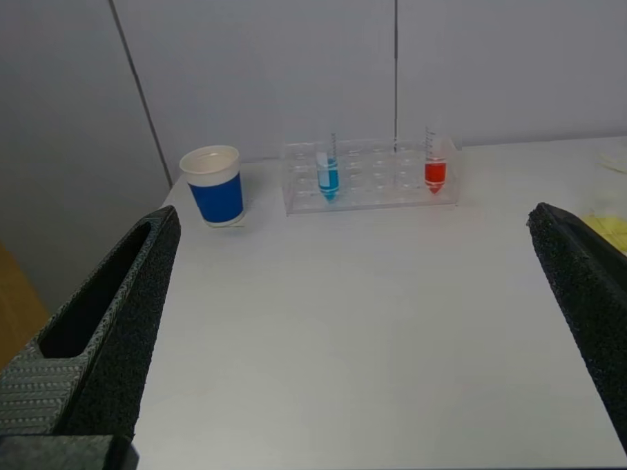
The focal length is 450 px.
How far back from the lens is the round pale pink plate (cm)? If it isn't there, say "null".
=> null
Estimate depth: the spot at pixel (x=195, y=261). Give it in cm.
=> 57.4 centimetres
How much more distant from the viewpoint is the blue-and-white paper cup at (x=213, y=185) than the spot at pixel (x=163, y=435) (cm)? If it isn't there, say "null".
=> 18.7 centimetres
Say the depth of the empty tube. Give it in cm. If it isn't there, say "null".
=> null
Pick the farther one: the spot at pixel (x=254, y=397) or the spot at pixel (x=41, y=217).
=> the spot at pixel (x=41, y=217)
